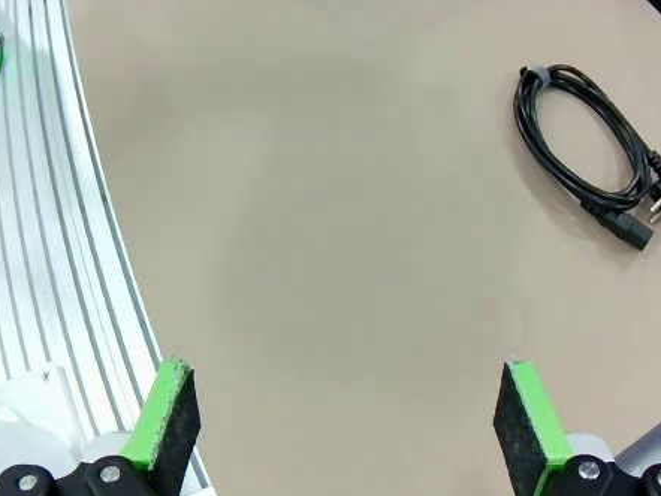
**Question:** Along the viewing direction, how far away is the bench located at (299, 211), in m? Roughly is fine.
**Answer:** Estimated at 0.42 m.

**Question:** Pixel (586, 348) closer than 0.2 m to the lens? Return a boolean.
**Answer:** false

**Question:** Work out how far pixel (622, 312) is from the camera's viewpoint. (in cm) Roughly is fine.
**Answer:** About 37 cm.

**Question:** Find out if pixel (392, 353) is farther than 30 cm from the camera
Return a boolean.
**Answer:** true

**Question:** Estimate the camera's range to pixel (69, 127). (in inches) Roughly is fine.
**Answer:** Depth: 26 in.

